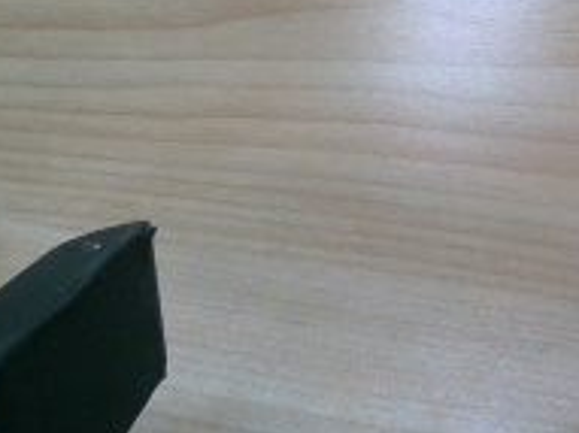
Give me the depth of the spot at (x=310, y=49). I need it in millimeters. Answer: Approx. 168 mm.
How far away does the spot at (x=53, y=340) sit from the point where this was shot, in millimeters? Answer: Approx. 69 mm.
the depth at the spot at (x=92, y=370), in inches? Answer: Approx. 3.0 in.
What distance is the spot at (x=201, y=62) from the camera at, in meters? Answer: Approx. 0.164 m.
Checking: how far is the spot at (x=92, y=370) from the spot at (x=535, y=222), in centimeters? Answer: Approx. 9.6 cm.
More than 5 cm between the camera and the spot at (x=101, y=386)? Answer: Yes.
